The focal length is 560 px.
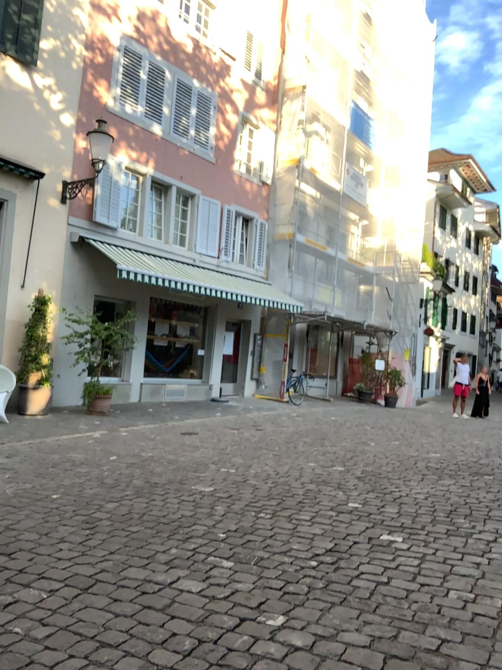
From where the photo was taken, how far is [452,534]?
12.6ft

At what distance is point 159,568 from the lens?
3.18 m

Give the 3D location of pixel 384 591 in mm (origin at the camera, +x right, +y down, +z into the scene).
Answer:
(692, 1357, 2875)

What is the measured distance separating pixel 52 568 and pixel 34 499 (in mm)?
1335

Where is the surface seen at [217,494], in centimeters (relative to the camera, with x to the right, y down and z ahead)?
(-28, 139, 466)

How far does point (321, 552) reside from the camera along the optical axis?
3443 mm

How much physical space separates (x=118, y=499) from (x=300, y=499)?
1.48 m

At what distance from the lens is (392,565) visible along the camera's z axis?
3248 mm

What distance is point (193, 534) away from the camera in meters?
3.75

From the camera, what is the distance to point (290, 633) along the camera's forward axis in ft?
7.94

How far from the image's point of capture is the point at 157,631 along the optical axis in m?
2.46

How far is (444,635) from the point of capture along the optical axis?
239 centimetres

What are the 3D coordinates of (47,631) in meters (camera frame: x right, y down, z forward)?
(-0.90, 1.34, 2.48)

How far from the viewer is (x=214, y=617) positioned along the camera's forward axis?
2580 millimetres
